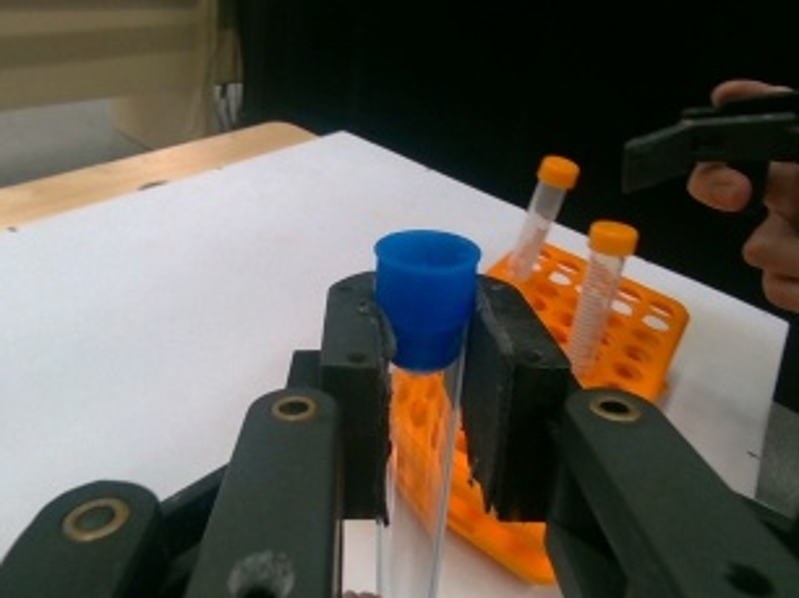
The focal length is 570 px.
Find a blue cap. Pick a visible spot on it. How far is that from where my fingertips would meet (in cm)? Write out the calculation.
Where the fingertips would meet: at (411, 345), depth ≈ 11.2 cm
Blue cap: at (426, 314), depth ≈ 9.4 cm
Ahead = object depth − fingertip depth = 9.4 − 11.2 = -1.8 cm
Right of the fingertips ≈ 0.1 cm
Down from the fingertips ≈ -0.6 cm
Distance = √(ahead² + right² + down²) = √((-1.8)² + 0.1² + (-0.6)²) = 1.9 cm
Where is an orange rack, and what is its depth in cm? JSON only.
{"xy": [646, 325], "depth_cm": 36.0}
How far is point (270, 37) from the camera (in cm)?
140.8
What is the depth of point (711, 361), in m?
0.417
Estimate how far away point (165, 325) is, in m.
0.359
